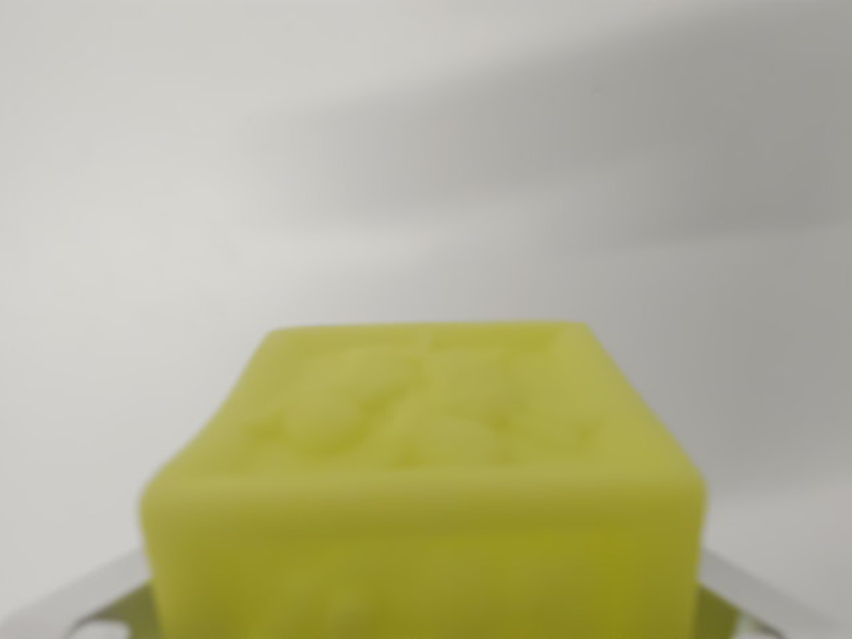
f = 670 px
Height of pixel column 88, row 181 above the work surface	0.000 m
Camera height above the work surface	0.271 m
